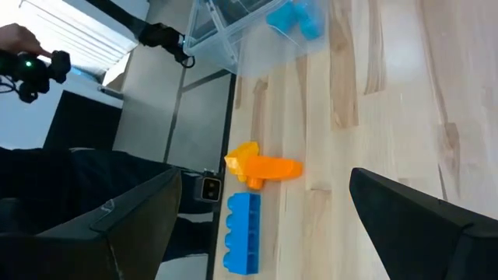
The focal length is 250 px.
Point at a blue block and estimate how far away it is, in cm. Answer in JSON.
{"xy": [241, 259], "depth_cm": 40.1}
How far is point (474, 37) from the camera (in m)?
0.310
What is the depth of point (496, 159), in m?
0.263
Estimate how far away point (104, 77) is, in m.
4.039
